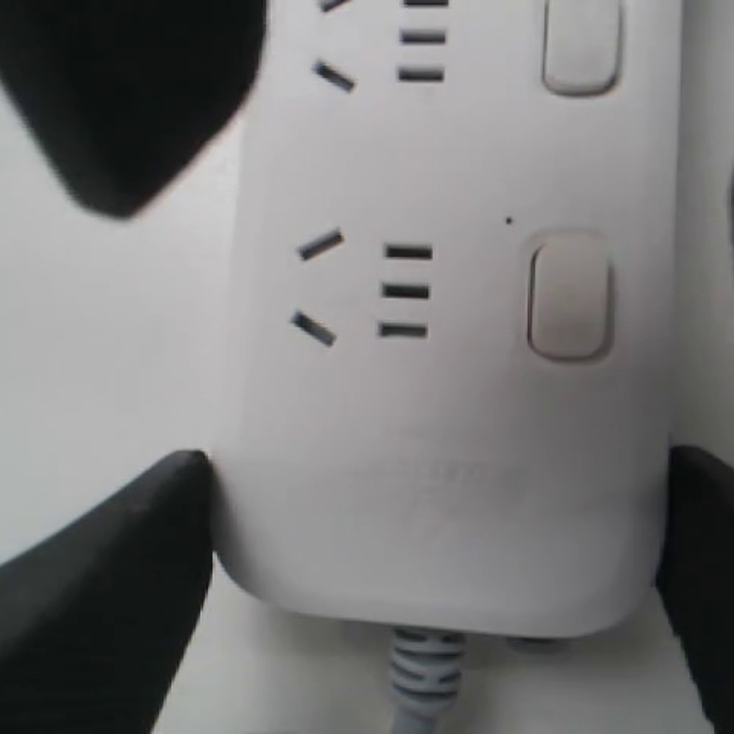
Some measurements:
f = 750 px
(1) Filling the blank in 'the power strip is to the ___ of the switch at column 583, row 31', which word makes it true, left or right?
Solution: left
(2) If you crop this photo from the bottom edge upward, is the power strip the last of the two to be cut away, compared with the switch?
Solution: no
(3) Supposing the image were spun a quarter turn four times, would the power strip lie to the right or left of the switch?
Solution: left
